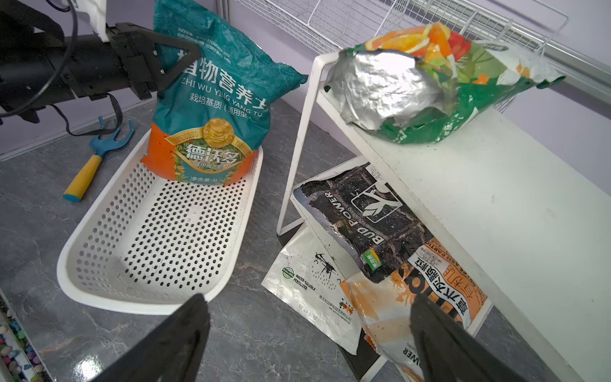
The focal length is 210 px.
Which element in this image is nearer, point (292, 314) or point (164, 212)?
point (292, 314)

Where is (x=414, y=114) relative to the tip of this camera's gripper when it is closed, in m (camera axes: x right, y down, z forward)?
(0.068, -0.093, 0.042)

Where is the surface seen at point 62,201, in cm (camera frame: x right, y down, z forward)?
(-47.4, 2.9, 41.4)

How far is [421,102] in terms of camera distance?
0.431ft

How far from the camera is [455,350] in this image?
0.214 feet

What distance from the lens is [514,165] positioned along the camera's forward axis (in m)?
0.198

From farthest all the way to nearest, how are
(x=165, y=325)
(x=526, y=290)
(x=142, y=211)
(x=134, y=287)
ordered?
1. (x=142, y=211)
2. (x=134, y=287)
3. (x=526, y=290)
4. (x=165, y=325)

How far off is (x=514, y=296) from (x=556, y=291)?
36 millimetres

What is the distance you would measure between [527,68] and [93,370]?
609 millimetres

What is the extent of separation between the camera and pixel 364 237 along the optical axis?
0.268 meters

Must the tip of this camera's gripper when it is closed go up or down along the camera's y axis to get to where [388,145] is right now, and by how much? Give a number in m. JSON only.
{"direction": "up", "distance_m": 0.080}

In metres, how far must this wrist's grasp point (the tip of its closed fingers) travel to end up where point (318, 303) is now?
0.334

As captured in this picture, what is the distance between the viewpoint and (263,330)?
0.380 m

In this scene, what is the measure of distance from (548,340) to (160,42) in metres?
0.407

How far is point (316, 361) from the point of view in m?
0.374

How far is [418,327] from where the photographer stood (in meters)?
0.085

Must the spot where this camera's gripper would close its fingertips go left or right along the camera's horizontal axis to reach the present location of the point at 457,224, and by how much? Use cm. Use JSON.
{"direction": "right", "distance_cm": 10.2}

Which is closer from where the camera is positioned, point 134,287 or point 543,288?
point 543,288

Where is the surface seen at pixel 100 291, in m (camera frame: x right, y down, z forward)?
(-0.307, 0.146, 0.317)

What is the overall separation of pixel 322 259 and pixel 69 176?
0.550m

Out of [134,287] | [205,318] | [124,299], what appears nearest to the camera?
[205,318]

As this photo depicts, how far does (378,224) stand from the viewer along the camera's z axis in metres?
0.294

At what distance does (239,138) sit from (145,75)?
0.446ft

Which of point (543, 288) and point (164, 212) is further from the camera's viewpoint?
point (164, 212)

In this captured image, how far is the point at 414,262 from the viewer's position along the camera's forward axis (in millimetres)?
266

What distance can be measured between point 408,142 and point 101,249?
47.8 centimetres

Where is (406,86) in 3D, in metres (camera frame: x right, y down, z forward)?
(0.061, -0.057, 0.132)
